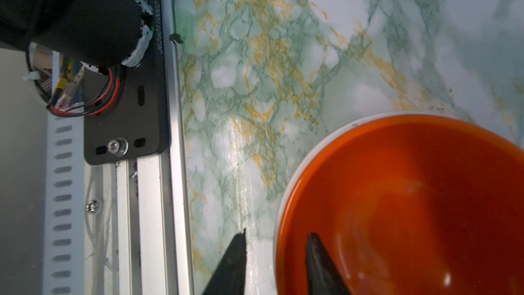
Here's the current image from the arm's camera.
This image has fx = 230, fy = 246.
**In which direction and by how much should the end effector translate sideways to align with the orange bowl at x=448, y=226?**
9.5 cm to the right

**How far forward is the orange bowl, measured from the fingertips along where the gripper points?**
approx. 2.3 cm

